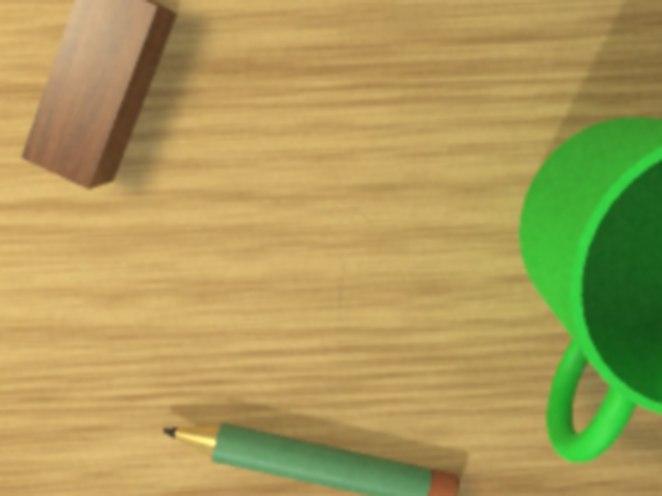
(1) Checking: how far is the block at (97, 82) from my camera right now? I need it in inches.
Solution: 11.3 inches
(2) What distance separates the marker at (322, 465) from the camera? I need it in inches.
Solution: 12.5 inches
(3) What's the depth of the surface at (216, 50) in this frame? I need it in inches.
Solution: 12.1 inches
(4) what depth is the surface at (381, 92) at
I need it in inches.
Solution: 12.0 inches
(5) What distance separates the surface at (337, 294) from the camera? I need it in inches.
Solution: 12.6 inches
